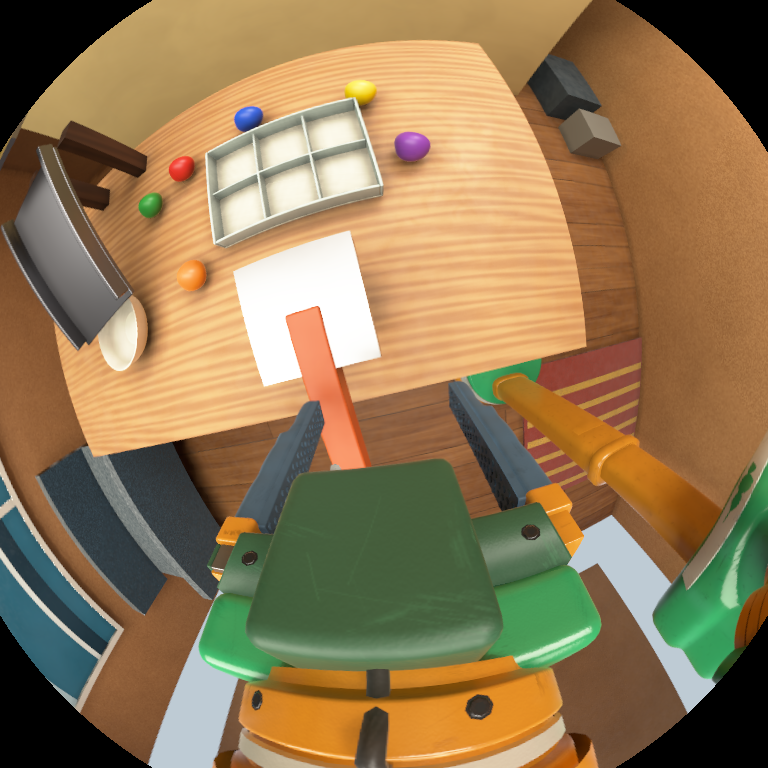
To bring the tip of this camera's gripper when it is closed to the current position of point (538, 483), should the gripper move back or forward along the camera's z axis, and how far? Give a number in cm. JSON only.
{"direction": "back", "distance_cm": 9.5}

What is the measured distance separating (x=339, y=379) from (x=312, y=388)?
0.021 m

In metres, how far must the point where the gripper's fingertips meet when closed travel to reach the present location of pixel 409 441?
1.189

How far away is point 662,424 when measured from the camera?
104.1 cm

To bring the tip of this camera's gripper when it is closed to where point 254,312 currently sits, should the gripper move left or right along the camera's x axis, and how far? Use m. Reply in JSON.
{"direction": "left", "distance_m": 0.093}

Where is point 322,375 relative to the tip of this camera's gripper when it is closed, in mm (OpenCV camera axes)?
(-43, -18, 16)

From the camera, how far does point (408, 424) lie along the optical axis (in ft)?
4.242

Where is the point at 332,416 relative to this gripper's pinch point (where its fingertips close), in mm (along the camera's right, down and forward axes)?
(-38, 11, 25)

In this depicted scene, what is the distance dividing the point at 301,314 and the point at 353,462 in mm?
117

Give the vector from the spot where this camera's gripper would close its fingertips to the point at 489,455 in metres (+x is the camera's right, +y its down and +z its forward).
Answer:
(0.041, 0.016, -0.070)

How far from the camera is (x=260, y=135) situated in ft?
0.762

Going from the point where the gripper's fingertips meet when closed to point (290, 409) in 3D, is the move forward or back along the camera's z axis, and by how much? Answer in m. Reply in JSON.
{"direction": "forward", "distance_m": 0.185}

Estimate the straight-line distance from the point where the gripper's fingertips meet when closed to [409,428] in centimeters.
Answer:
115.6

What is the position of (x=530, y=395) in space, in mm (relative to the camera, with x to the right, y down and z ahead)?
(483, 38, 801)

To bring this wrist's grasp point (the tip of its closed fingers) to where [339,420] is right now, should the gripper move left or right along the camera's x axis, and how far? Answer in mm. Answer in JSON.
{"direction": "left", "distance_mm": 33}

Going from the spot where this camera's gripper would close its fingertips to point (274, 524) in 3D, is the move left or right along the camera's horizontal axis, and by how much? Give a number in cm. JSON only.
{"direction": "left", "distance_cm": 3.9}

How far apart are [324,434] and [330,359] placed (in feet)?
0.188

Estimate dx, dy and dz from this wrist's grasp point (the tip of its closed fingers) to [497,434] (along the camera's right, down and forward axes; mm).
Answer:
(46, 9, -65)

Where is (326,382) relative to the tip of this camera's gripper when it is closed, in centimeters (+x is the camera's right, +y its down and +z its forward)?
(-4.1, -1.3, 1.8)

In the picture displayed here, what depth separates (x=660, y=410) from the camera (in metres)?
1.055
